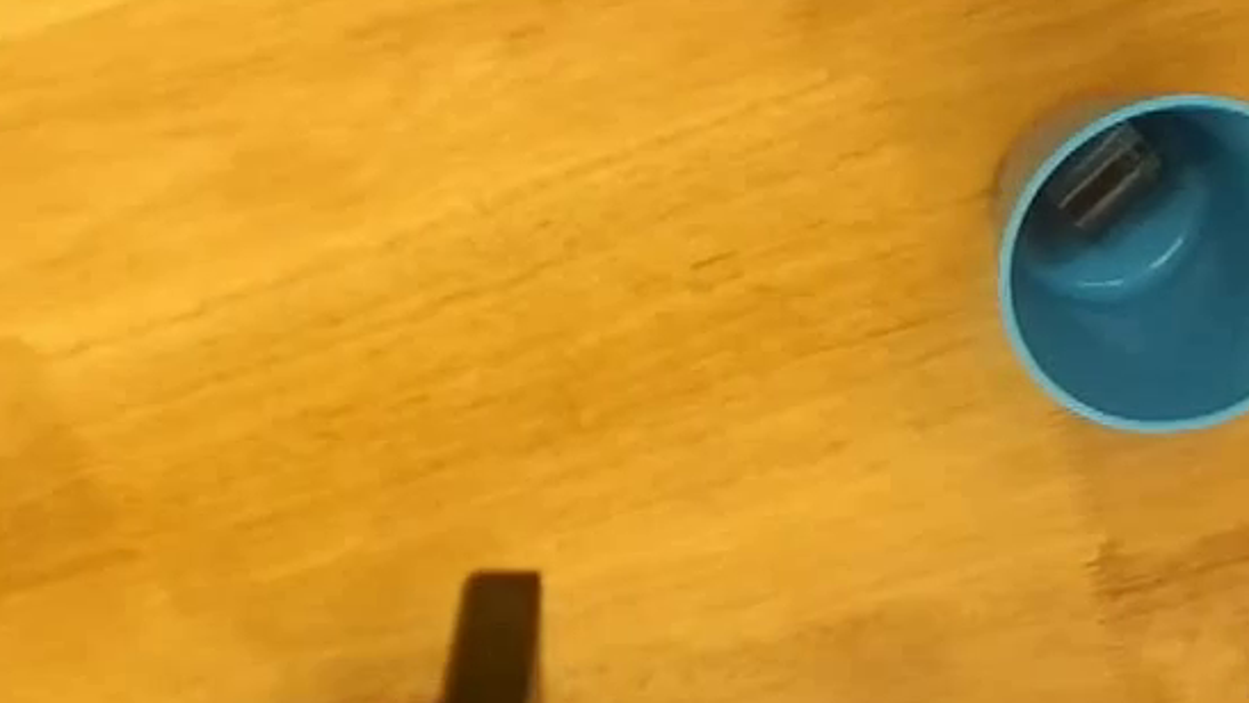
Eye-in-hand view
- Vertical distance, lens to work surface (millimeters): 467
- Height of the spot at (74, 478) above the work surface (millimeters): 0
